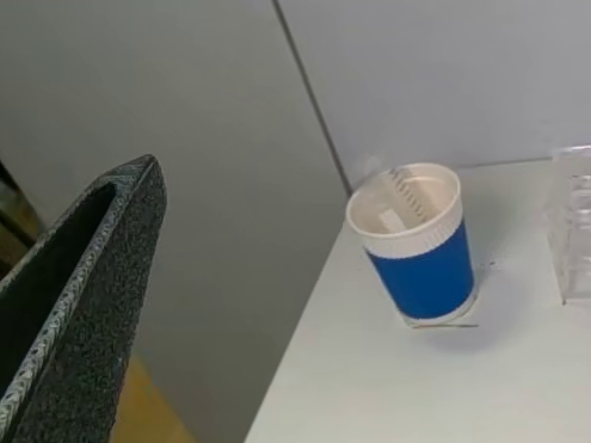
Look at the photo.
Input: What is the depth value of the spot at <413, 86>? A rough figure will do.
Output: It's roughly 66 centimeters from the lens.
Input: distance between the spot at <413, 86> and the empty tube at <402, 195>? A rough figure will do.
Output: Looks like 14 centimeters.
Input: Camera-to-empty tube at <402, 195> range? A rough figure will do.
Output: Approximately 56 centimeters.
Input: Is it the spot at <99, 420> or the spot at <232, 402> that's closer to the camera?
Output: Pretty sure it's the spot at <99, 420>.
